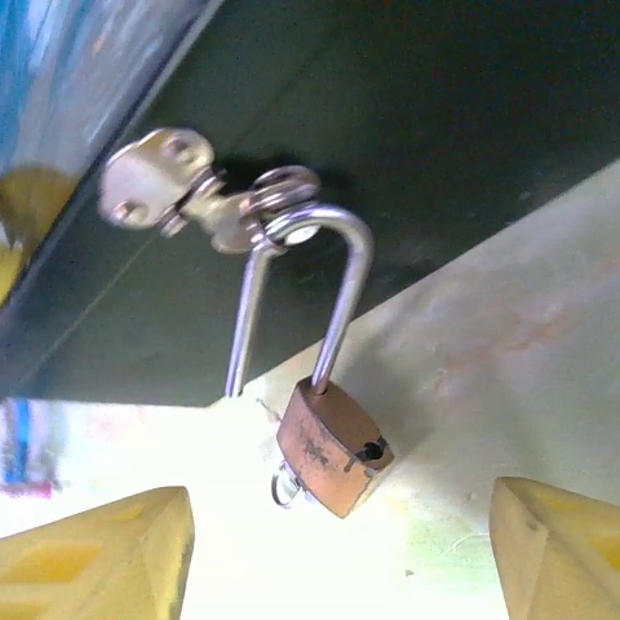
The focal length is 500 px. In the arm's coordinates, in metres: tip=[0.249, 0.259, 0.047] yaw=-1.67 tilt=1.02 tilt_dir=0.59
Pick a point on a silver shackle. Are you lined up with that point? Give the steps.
Silver shackle: pixel (269, 235)
Where the gripper would land if lowered straight down: (455, 494)
Gap right in the picture ≈ 0.005 m (measured in the arm's xy plane; from this camera angle, the point appears left of the landing spot)
Gap up in the picture ≈ 0.047 m
Picture right, in the arm's axes = (cos(yaw), sin(yaw)) = (cos(-1.67), sin(-1.67)) = (-0.099, -0.995)
Picture up, in the arm's axes = (-sin(yaw), cos(yaw)) = (0.995, -0.099)
Move = gap right × picture right + gap up × picture up = 0.005 × (-0.099, -0.995) + 0.047 × (0.995, -0.099) = (0.046, -0.010) m
Goal = tip + move = (0.249, 0.259) + (0.046, -0.010) = (0.295, 0.249) m
Length of the move = √(0.046² + (-0.010)²) = 0.047 m
Lined up (within 0.02 m)? 0.047 ≥ 0.02, so no
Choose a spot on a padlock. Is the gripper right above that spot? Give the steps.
Padlock: pixel (335, 448)
Where the gripper would land if lowered straight down: (455, 494)
Gap right in the picture ≈ -0.019 m
Gap up in the picture ≈ 0.011 m
Picture right, in the arm's axes = (cos(yaw), sin(yaw)) = (cos(-1.67), sin(-1.67)) = (-0.099, -0.995)
Picture up, in the arm's axes = (-sin(yaw), cos(yaw)) = (0.995, -0.099)
Move = gap right × picture right + gap up × picture up = -0.019 × (-0.099, -0.995) + 0.011 × (0.995, -0.099) = (0.013, 0.018) m
Goal = tip + move = (0.249, 0.259) + (0.013, 0.018) = (0.262, 0.277) m
Length of the move = √(0.013² + 0.018²) = 0.022 m
Lined up (within 0.02 m)? 0.022 ≥ 0.02, so no
